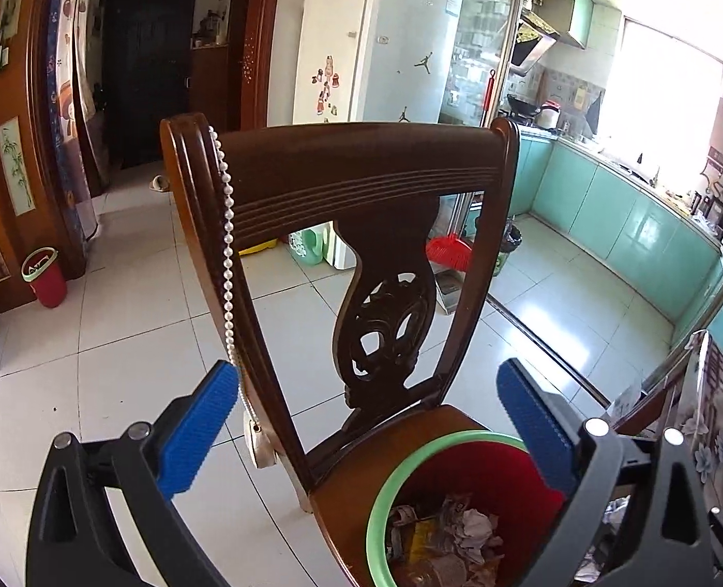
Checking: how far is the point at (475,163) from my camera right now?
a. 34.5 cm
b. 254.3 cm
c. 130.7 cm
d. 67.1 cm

a

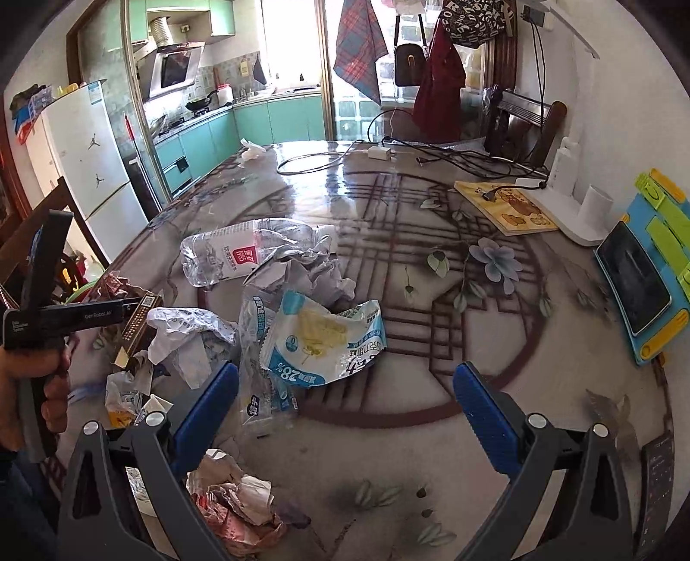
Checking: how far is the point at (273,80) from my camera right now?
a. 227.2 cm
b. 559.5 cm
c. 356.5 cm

a

